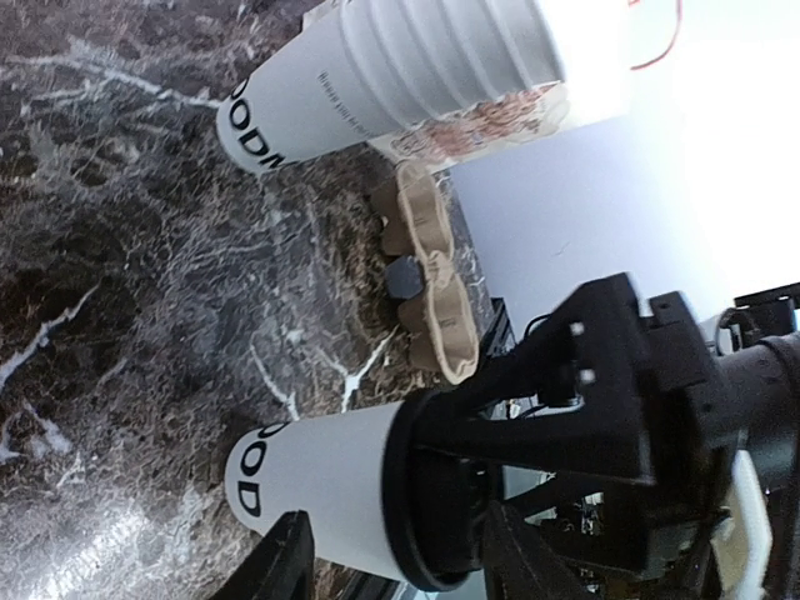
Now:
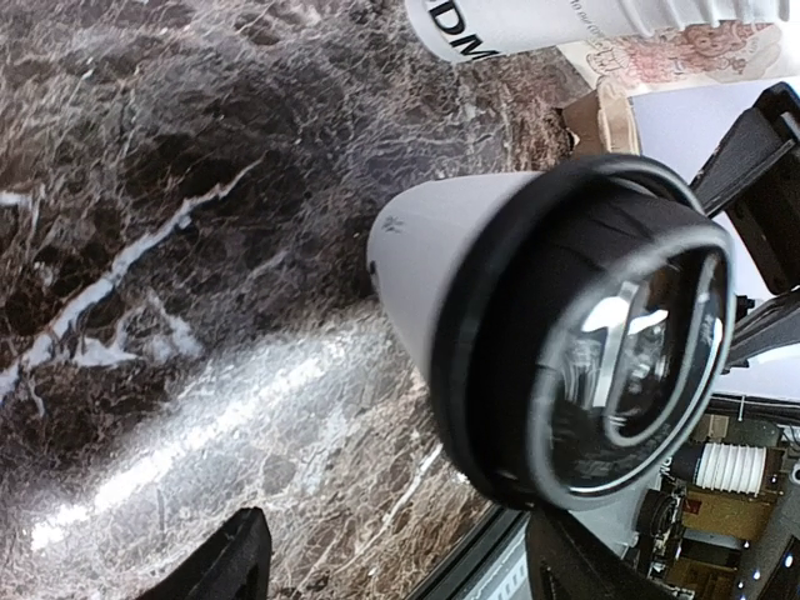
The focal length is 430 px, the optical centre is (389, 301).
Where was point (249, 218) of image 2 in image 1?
[93, 334]
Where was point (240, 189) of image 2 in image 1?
[84, 311]
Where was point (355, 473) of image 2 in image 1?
[218, 541]
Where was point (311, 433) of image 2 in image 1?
[171, 508]
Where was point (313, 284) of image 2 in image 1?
[151, 384]
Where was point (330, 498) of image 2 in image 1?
[201, 565]
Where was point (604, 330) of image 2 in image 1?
moved
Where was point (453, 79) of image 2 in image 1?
[258, 190]
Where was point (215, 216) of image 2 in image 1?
[67, 335]
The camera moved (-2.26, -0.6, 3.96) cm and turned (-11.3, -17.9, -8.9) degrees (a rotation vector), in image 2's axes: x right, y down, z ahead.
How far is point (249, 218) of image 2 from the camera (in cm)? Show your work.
Same point in image 1: (93, 334)
Lens distortion: too large to triangulate
Depth ≈ 14.5 cm
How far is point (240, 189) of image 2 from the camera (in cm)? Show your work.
Same point in image 1: (84, 311)
Lens distortion: too large to triangulate
Depth ≈ 14.2 cm
